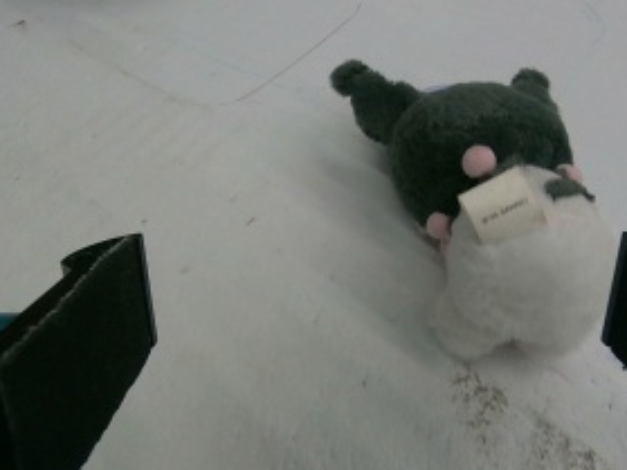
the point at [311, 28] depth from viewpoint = 286 millimeters
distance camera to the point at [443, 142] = 156 millimeters
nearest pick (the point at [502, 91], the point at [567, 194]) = the point at [567, 194]
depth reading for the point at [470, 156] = 147 millimeters
